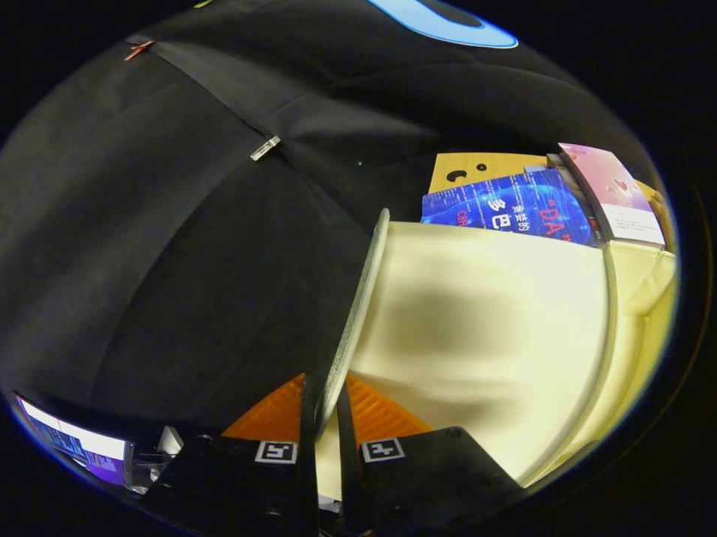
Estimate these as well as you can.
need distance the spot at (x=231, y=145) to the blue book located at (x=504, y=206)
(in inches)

~25.0 in

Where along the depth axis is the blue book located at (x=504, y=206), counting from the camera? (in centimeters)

~32.3 cm

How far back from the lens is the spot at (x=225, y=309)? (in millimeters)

~524 mm

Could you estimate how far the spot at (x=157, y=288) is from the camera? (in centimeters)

~38.8 cm

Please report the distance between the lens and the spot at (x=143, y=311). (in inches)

~14.0 in

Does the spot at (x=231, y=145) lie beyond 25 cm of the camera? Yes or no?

yes

